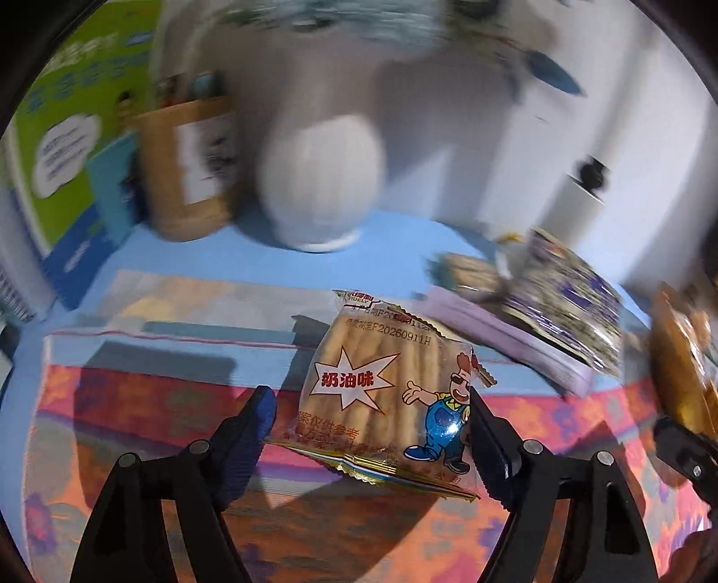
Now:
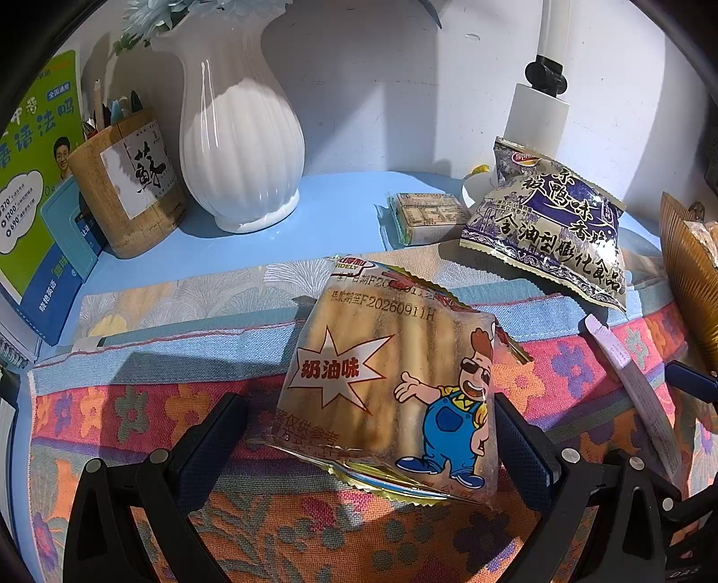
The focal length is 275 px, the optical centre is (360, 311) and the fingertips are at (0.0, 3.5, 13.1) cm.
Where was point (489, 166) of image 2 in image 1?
[520, 236]
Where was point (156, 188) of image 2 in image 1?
[223, 180]
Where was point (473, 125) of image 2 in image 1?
[516, 198]
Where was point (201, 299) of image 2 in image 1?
[263, 307]
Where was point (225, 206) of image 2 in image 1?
[299, 222]
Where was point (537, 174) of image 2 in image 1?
[565, 263]
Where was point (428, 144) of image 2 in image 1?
[474, 206]
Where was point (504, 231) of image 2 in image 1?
[540, 307]
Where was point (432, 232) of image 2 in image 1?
[474, 293]
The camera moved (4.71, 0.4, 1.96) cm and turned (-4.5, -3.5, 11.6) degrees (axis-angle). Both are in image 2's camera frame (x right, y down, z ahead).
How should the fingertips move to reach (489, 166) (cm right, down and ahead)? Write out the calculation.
Same point in image 1: (520, 236)
Lens distortion: too large to triangulate
Depth by eye ≈ 24.1 cm
Right of the camera ≈ 13.9 cm
Down from the camera ≈ -15.6 cm
From the fingertips = (right, down, depth) − fingertips = (13.9, -15.6, 24.1) − (0.0, 3.5, 13.1) = (13.9, -19.1, 11.0) cm
Would the fingertips close on that exact spot? no
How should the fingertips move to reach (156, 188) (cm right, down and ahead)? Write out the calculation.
Same point in image 1: (223, 180)
Lens distortion: too large to triangulate
Depth by eye ≈ 16.7 cm
Right of the camera ≈ -17.2 cm
Down from the camera ≈ -10.4 cm
From the fingertips = (right, down, depth) − fingertips = (-17.2, -10.4, 16.7) − (0.0, 3.5, 13.1) = (-17.2, -13.9, 3.6) cm
Would the fingertips close on that exact spot? no
